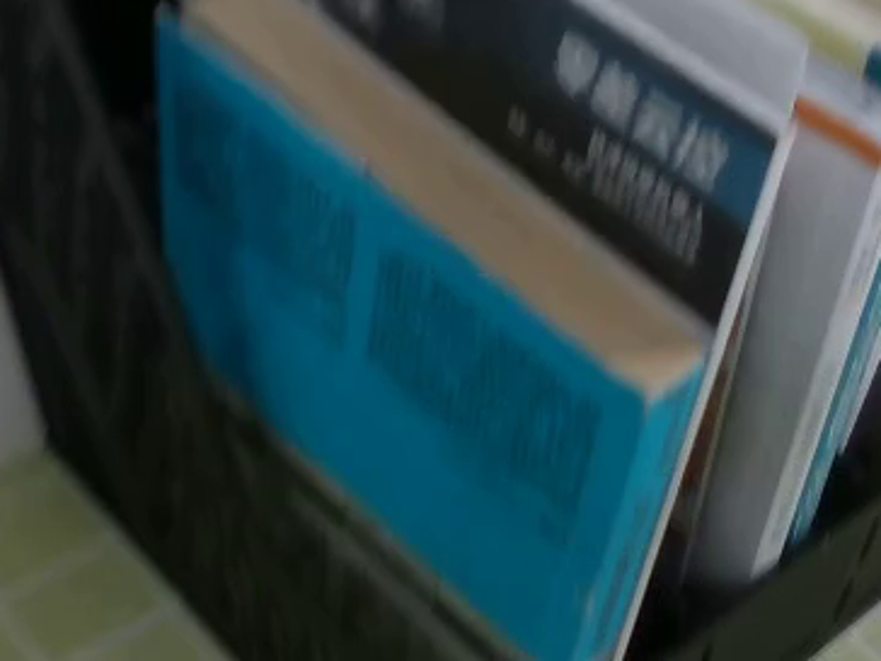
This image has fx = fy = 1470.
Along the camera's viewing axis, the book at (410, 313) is 35.8 cm out.
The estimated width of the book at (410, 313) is 18.2 cm.
